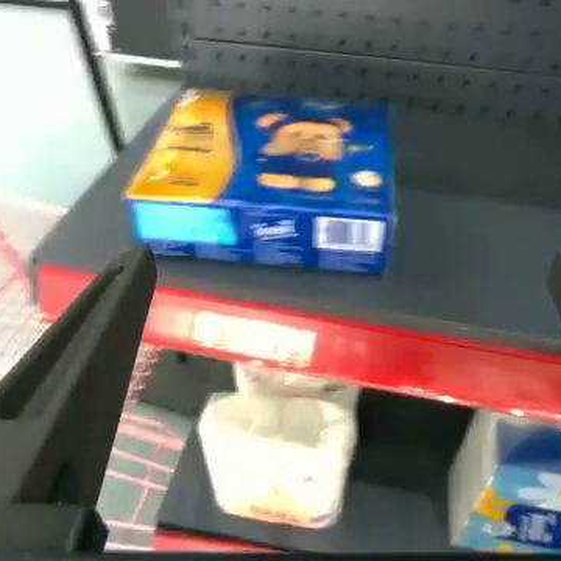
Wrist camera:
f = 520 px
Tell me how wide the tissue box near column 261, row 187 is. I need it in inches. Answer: 6.1 inches
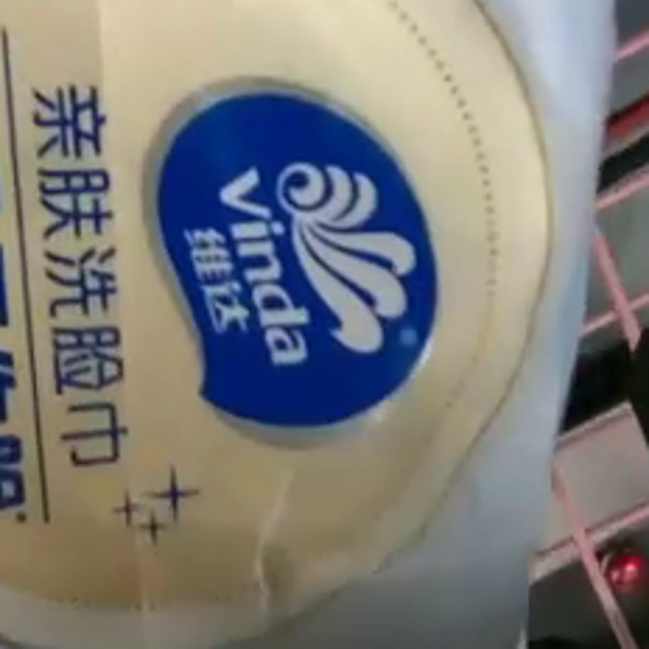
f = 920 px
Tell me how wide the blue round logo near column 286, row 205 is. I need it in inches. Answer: 0.8 inches
